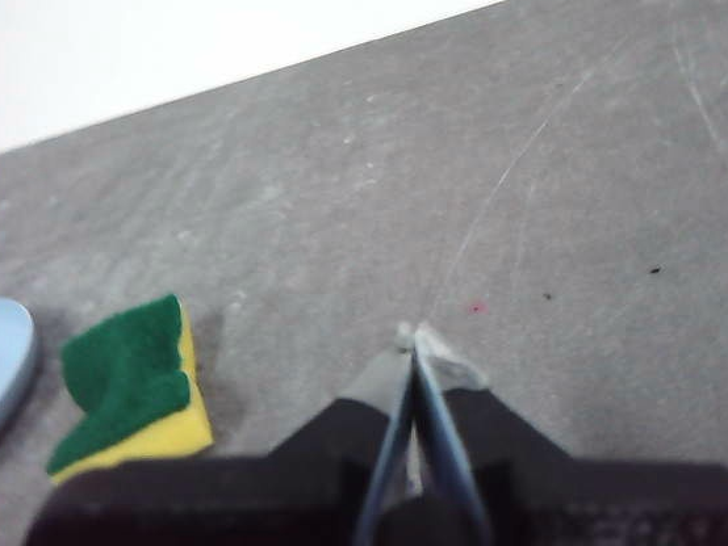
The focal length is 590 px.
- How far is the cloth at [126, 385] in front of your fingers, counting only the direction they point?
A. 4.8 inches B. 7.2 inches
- A
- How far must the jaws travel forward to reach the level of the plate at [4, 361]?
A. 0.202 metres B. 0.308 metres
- A
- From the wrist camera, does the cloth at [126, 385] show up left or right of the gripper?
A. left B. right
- A
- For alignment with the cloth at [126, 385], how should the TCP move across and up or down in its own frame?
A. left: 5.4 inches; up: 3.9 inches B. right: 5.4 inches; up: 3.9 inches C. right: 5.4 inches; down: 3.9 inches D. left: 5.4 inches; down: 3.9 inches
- D
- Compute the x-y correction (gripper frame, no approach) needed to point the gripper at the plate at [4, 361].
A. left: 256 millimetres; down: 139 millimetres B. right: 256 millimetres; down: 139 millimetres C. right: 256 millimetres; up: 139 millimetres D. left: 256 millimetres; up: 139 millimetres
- A
